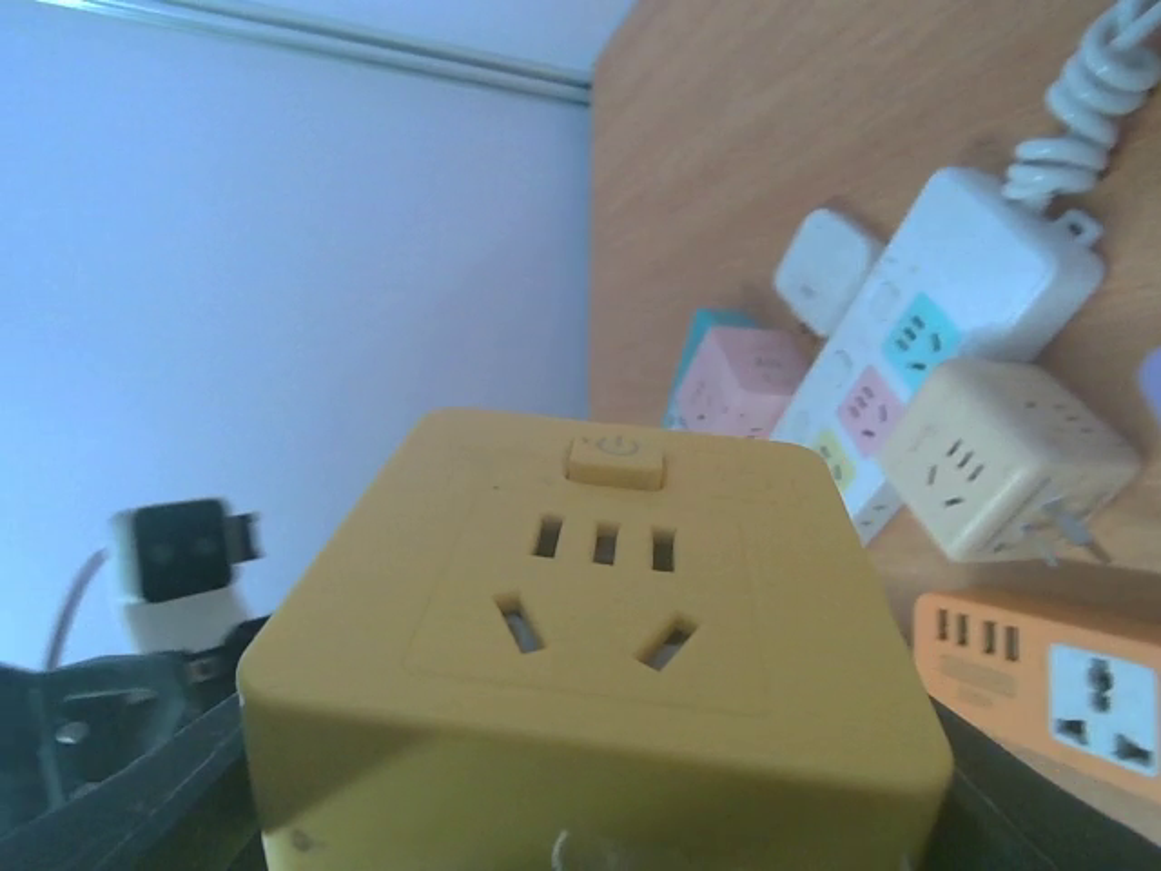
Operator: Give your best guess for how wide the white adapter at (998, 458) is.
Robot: Roughly 0.084 meters
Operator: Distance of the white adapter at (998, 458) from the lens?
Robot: Roughly 0.240 meters
